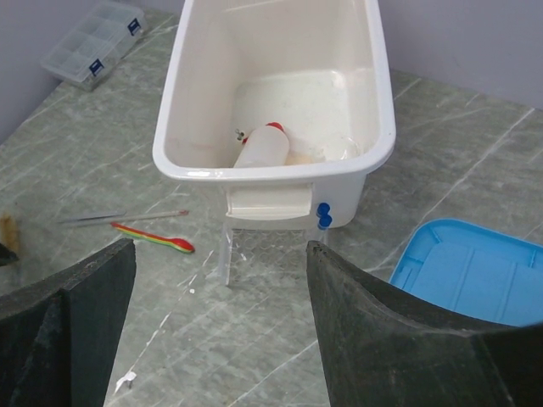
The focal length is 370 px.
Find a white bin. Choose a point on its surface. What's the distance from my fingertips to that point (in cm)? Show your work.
Where the fingertips would meet: at (218, 248), depth ~ 14.9 cm
White bin: at (274, 175), depth ~ 32.8 cm
Ahead = object depth - fingertip depth = 32.8 - 14.9 = 17.9 cm
Right of the fingertips ~ 4.2 cm
Down from the fingertips ~ -4.2 cm
Total distance = sqrt(ahead**2 + right**2 + down**2) = sqrt(17.9**2 + 4.2**2 + (-4.2)**2) = 18.9 cm
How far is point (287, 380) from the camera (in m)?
0.410
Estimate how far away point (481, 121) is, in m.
0.500
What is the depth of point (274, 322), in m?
0.442
